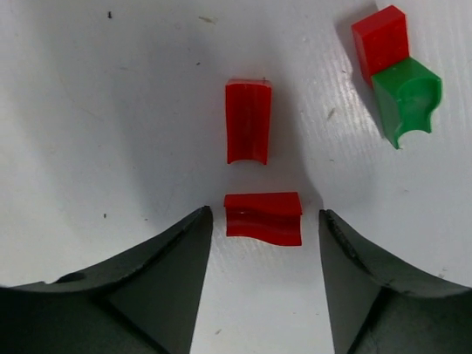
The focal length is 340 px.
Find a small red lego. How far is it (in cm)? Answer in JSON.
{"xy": [380, 34], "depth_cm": 11.3}
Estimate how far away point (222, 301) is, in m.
0.17
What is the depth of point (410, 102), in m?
0.12
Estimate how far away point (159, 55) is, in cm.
12.6
